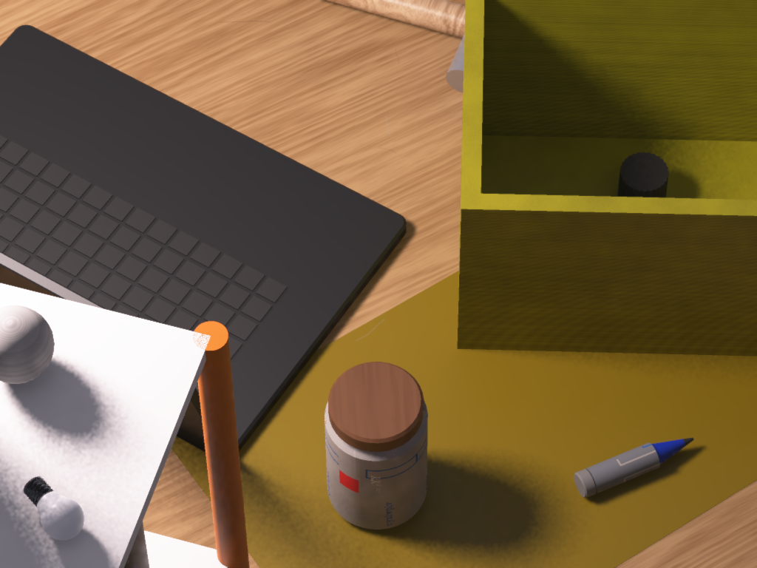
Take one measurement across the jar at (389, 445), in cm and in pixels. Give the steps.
True span ≈ 6.6 cm
Opposite edges: (326, 445), (426, 445)
Span in pixels = 426 - 326 = 100 px
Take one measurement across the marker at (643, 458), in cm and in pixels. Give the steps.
True span ≈ 9.0 cm
Opposite edges: (576, 487), (692, 438)
Span in pixels = √((692 - 576)² + (487 - 438)²) = 126 px
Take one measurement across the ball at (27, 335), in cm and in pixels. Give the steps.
True span ≈ 3.8 cm
Opposite edges: (27, 307), (27, 381)
Span in pixels = 381 - 307 = 74 px
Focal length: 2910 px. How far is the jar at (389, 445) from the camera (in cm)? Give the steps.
Depth = focal length · true span / span in pixels = 2910 · 6.6 / 100 = 192.1 cm
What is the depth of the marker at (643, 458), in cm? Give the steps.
Depth = focal length · true span / span in pixels = 2910 · 9.0 / 126 = 207.9 cm
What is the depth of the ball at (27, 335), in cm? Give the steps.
Depth = focal length · true span / span in pixels = 2910 · 3.8 / 74 = 149.4 cm
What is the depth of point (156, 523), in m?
1.982
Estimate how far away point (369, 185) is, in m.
2.141
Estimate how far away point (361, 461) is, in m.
1.899
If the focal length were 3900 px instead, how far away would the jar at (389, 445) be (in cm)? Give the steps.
Depth = focal length · true span / span in pixels = 3900 · 6.6 / 100 = 257.4 cm
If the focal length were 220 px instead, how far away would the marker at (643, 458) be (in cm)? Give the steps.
Depth = focal length · true span / span in pixels = 220 · 9.0 / 126 = 15.7 cm
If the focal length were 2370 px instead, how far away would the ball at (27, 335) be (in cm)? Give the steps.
Depth = focal length · true span / span in pixels = 2370 · 3.8 / 74 = 121.7 cm
